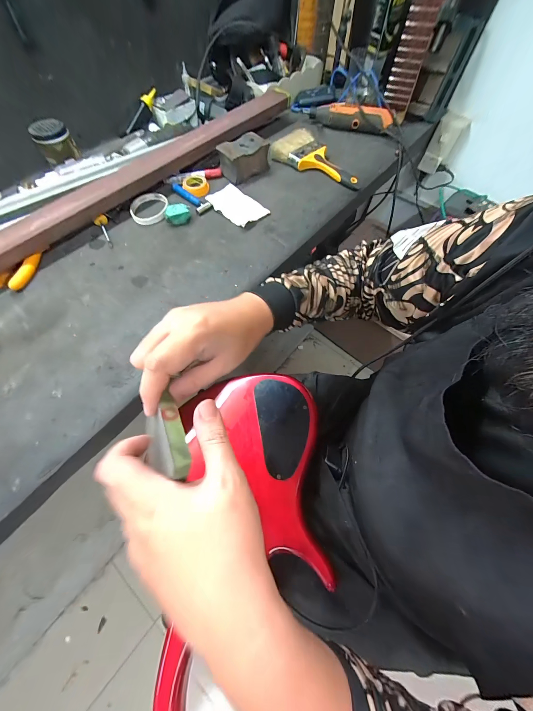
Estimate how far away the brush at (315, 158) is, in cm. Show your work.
Opposite edges: (270, 145), (357, 179)
True span across the view ≈ 22.3 cm
Span in pixels = √((357 − 270)² + (179 − 145)²) = 93 px
Focal length ≈ 250 px
Depth = focal length × true span / span in pixels = 250 × 22.3 / 93 = 59.9 cm
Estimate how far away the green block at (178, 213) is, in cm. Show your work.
Opposite edges: (164, 214), (191, 215)
True span across the view ≈ 5.5 cm
Span in pixels = √((191 − 164)² + (215 − 214)²) = 27 px
Depth = focal length × true span / span in pixels = 250 × 5.5 / 27 = 50.9 cm
